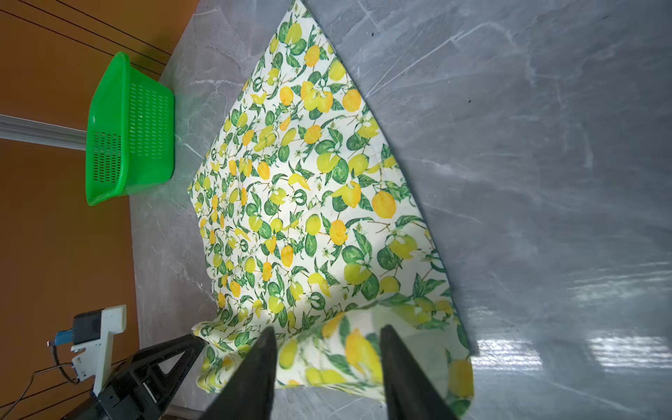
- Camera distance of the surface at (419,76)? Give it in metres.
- ~0.205 m
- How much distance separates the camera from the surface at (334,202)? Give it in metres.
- ~0.240 m
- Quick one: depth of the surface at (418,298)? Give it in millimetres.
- ~190 mm
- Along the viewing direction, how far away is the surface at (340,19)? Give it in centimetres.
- ~25.8 cm
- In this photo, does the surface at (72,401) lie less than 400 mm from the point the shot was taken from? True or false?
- false
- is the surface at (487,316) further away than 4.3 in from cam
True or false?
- true
